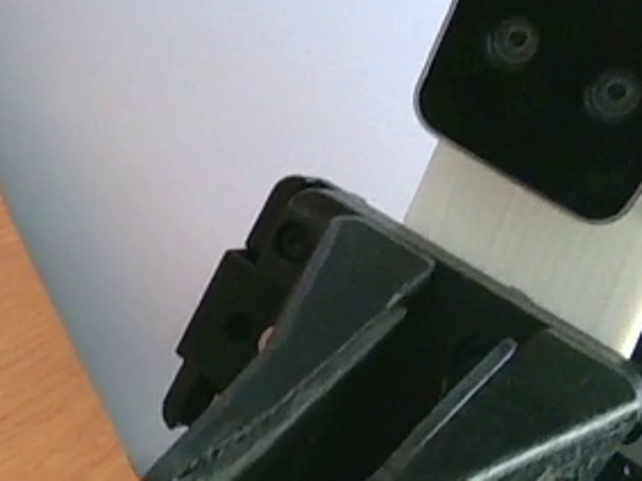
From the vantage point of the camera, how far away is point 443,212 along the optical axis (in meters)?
0.179

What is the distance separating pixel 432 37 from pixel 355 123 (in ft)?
0.283

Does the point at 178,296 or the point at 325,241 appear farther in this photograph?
the point at 178,296

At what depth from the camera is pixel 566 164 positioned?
0.154 m

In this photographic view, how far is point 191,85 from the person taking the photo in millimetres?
734

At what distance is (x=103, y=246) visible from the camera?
753 mm

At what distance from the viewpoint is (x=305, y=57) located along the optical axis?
72.4cm

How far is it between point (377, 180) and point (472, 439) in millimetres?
611

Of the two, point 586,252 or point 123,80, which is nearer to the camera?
point 586,252

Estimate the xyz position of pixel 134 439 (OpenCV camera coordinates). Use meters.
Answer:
(-0.165, 0.176, 0.764)

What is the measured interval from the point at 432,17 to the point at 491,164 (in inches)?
22.65

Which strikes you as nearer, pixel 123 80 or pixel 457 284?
pixel 457 284

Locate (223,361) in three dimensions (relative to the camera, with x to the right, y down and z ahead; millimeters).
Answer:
(-20, 25, 182)

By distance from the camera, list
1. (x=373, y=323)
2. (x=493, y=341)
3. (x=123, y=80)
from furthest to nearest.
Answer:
(x=123, y=80), (x=493, y=341), (x=373, y=323)

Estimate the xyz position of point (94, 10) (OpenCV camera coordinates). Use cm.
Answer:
(-18.8, -18.9, 73.6)

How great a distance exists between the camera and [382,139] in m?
0.724

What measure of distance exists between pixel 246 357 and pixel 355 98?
1.841 feet

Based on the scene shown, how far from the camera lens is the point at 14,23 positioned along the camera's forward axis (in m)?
0.743

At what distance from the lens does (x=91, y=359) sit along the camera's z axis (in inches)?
30.04

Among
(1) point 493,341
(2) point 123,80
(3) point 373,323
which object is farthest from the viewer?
(2) point 123,80

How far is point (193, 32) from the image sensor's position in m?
0.730

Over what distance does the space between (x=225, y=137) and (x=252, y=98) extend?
38mm
